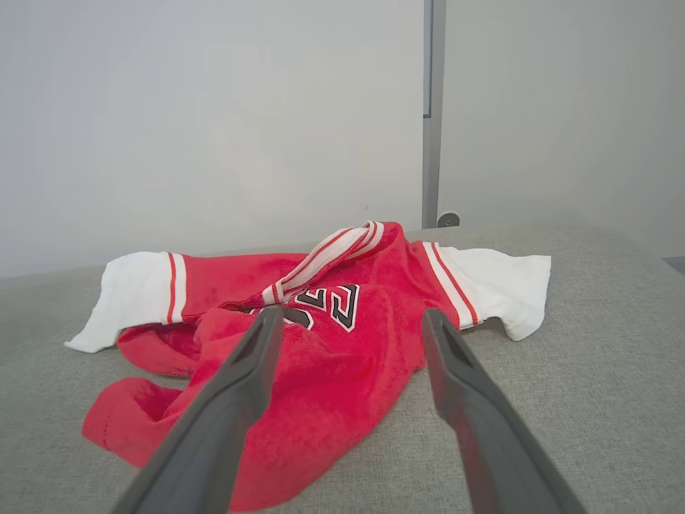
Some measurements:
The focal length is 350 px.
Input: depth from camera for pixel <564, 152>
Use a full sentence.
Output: The depth of pixel <564, 152> is 584mm.
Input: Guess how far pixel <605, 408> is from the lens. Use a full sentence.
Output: Relative to the camera, pixel <605, 408> sits at a depth of 220mm.
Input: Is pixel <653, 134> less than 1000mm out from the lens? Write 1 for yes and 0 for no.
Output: 1
